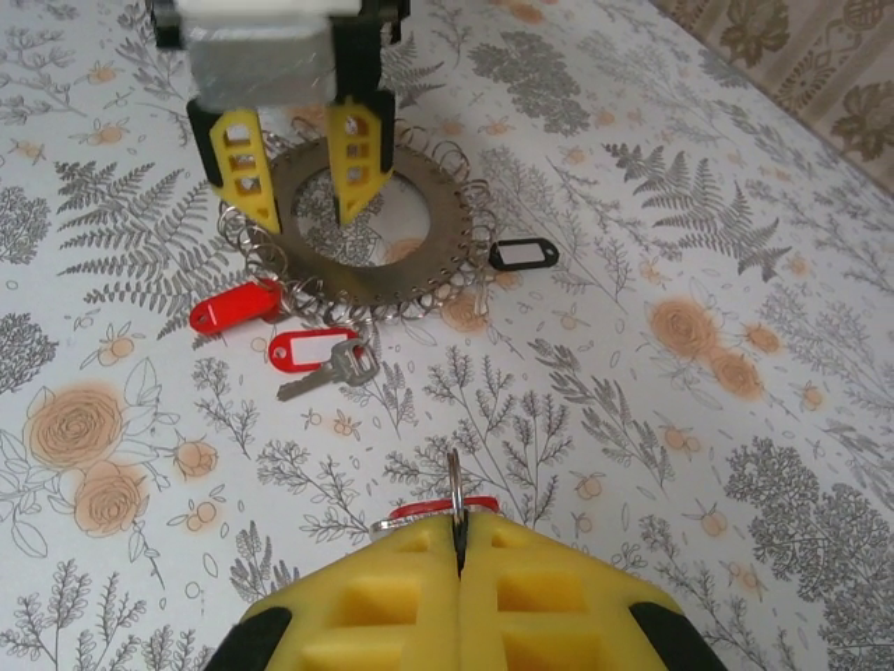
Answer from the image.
Prompt: how much further forward from the jaw tips to the small black oval tag at [524, 253]
I need it in centimetres.
Response: The small black oval tag at [524, 253]: 27.1 cm.

Prompt: What's the lateral misalignment of the small black oval tag at [524, 253] relative to the jaws (centimetres)?
Response: Looks like 4.8 cm to the right.

